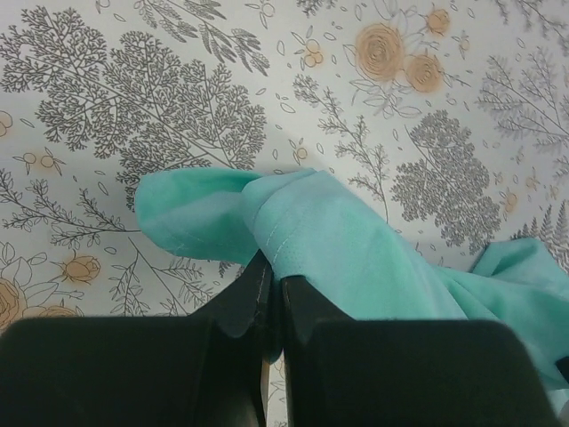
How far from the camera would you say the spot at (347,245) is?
15.4 centimeters

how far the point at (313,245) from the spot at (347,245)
2.8 centimeters

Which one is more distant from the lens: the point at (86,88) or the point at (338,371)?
the point at (86,88)

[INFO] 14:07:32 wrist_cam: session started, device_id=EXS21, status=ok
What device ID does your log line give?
The log line gives the device ID as EXS21.

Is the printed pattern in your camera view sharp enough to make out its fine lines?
Yes, fairly sharp.

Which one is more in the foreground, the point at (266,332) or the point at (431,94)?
the point at (266,332)

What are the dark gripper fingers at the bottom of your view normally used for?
They are used for grasping and holding objects.

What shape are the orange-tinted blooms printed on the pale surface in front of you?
They are roughly round.

